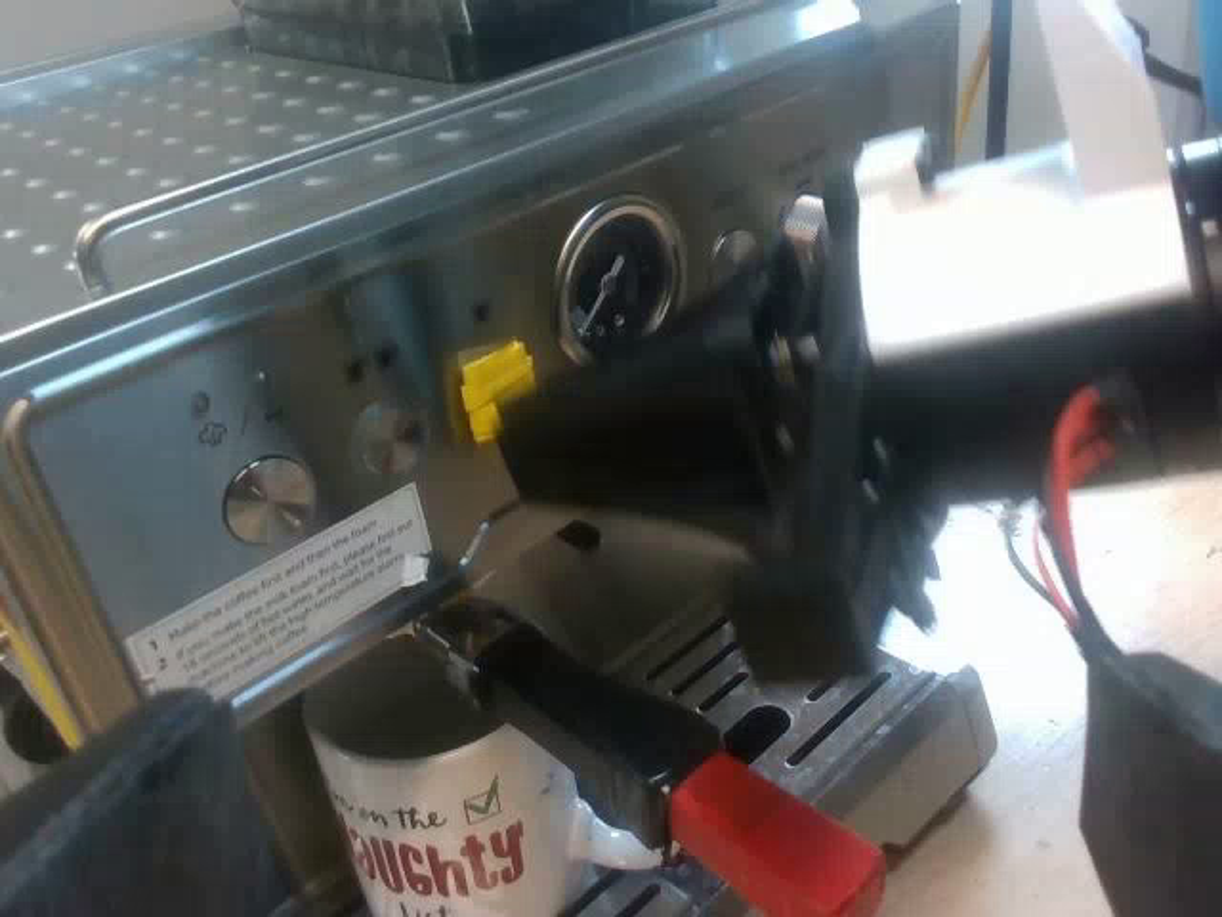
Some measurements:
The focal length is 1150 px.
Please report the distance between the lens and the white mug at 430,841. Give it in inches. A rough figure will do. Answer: About 14in.
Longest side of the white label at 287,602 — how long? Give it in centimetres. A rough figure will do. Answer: About 7cm.
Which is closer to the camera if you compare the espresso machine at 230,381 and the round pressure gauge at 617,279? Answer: The espresso machine.
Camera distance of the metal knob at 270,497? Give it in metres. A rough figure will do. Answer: About 0.24m.
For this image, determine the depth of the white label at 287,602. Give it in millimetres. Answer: About 248mm.
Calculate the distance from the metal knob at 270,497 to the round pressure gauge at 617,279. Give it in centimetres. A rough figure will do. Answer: About 10cm.
